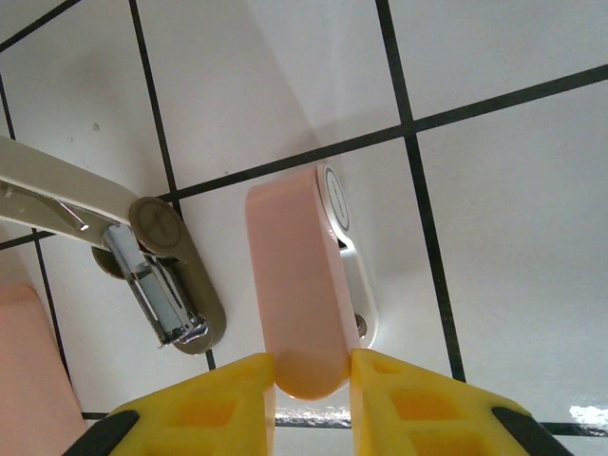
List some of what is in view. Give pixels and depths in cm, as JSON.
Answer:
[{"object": "metal channel", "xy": [157, 285], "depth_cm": 14.6}]

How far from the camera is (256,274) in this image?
0.106 metres

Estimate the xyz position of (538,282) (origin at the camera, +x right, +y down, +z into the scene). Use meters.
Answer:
(0.070, 0.015, 0.112)

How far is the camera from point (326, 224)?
4.06 inches

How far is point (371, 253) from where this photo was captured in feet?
0.427

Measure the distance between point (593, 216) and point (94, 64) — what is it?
204mm

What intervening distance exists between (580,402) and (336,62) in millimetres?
131

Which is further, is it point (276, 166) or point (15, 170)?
point (276, 166)

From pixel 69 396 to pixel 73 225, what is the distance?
114 millimetres

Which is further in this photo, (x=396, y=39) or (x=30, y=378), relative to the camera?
(x=30, y=378)

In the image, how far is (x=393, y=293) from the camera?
0.129 m

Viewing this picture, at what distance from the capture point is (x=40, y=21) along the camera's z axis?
18.3 cm

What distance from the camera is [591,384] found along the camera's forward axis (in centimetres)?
10.9

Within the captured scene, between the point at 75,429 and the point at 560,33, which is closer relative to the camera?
the point at 560,33

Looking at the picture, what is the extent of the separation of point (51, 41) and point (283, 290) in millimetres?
178

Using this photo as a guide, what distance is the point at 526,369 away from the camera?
0.378ft

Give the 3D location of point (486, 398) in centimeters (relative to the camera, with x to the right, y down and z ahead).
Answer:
(3.2, 2.9, 6.5)

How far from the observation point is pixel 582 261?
107 millimetres
